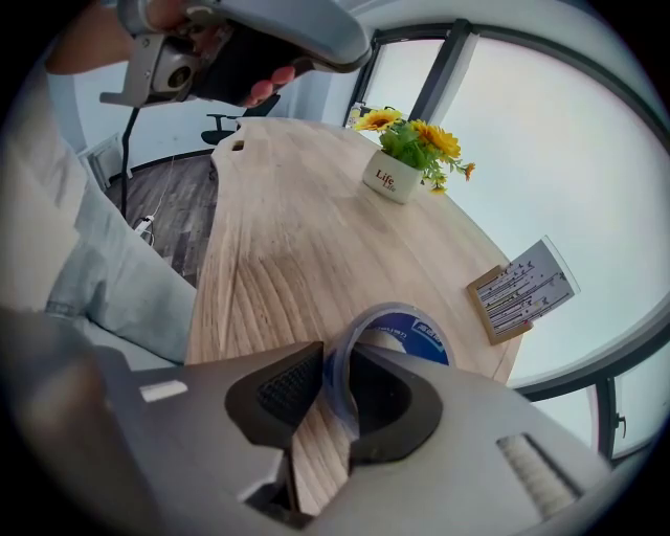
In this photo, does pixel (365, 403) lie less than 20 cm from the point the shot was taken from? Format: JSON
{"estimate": true}

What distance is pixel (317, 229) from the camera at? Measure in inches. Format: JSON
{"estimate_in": 7.8}

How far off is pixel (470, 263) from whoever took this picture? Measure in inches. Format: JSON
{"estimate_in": 10.1}

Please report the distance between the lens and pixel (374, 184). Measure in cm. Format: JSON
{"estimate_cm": 30.5}

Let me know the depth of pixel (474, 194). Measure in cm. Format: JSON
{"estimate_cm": 56.1}

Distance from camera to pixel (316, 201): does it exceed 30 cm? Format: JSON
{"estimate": false}

